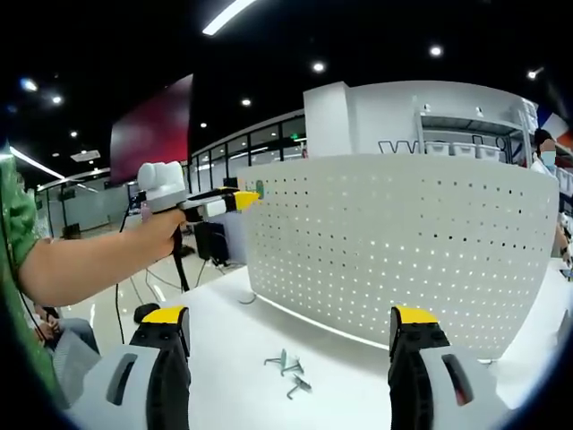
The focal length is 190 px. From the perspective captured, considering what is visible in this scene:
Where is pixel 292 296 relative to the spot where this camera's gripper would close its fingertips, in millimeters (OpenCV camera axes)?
(-5, 125, 308)

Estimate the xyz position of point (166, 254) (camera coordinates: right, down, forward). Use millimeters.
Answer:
(-195, 52, 250)

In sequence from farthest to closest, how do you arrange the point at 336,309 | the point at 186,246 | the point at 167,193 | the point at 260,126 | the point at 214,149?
the point at 214,149 > the point at 260,126 > the point at 186,246 > the point at 336,309 > the point at 167,193

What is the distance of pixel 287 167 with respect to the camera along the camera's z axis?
36.4 cm

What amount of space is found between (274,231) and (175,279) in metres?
2.414

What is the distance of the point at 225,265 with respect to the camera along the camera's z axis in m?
2.541

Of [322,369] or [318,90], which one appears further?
[318,90]

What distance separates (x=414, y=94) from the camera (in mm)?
1749

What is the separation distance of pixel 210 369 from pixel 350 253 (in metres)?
0.358

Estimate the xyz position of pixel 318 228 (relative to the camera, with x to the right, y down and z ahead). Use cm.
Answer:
(5.3, 1.3, 34.9)

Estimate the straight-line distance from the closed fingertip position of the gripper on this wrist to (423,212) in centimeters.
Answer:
21.7

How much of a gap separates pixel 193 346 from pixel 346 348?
1.109 feet

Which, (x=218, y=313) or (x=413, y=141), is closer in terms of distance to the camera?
(x=218, y=313)

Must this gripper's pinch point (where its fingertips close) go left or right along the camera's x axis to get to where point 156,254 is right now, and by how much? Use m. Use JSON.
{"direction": "left", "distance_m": 0.215}

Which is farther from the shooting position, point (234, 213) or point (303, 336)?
point (234, 213)

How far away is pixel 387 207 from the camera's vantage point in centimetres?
26.0

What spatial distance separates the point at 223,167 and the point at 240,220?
3223 millimetres

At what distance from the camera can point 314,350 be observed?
12.77 inches

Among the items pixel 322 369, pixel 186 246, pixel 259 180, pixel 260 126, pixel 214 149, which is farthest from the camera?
pixel 214 149

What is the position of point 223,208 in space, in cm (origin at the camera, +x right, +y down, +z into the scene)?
(-10.9, -2.2, 29.8)

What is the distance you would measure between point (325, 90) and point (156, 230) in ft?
9.811

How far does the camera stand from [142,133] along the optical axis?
52.9 centimetres

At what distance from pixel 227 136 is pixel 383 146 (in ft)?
13.464

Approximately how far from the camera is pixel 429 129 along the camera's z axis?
5.556 ft

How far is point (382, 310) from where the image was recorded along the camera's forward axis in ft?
0.953

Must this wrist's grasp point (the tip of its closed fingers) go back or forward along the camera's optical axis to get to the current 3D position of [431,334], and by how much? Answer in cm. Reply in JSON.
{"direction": "back", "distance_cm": 7.1}

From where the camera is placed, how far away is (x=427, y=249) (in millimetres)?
226
